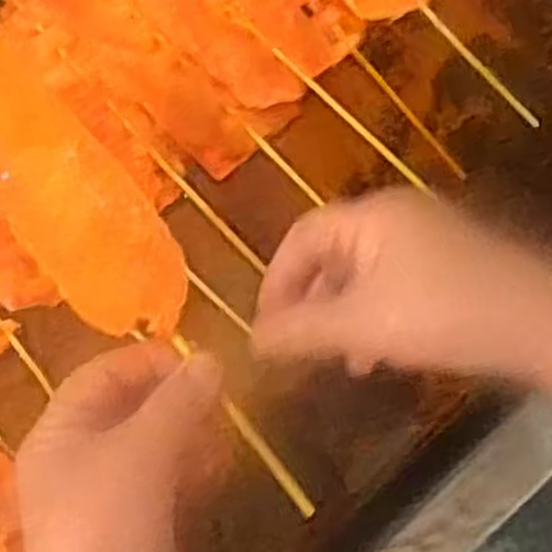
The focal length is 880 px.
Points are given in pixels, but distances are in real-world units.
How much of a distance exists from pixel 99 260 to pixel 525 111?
0.983 ft

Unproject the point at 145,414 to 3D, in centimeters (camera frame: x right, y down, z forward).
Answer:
(-5.1, 5.3, 34.5)

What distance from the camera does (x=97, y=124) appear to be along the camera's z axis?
523mm

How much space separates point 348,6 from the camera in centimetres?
54.3

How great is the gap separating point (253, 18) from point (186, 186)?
0.114 metres

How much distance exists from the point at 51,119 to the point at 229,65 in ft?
0.598

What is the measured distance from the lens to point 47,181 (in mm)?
367

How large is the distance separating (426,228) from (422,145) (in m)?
0.207

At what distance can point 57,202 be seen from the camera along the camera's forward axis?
367mm

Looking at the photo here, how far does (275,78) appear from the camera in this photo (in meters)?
0.531

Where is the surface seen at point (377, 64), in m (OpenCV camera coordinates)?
(0.063, -0.131, 0.544)

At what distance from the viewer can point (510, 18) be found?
55.1cm

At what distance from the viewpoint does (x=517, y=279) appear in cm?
33.2

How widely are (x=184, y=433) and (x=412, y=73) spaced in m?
0.298

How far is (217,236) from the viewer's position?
51.5cm

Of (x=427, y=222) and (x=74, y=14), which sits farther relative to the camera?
(x=74, y=14)

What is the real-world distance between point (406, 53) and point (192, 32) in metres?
0.133

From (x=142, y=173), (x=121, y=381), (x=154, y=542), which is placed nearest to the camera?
(x=154, y=542)

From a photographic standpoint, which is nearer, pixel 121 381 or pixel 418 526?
pixel 121 381

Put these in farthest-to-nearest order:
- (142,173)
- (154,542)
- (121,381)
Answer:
(142,173) → (121,381) → (154,542)

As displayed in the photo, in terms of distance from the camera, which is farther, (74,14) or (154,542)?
(74,14)

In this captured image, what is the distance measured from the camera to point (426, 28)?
547 millimetres

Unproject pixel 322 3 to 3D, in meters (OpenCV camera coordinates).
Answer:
(0.029, -0.170, 0.544)
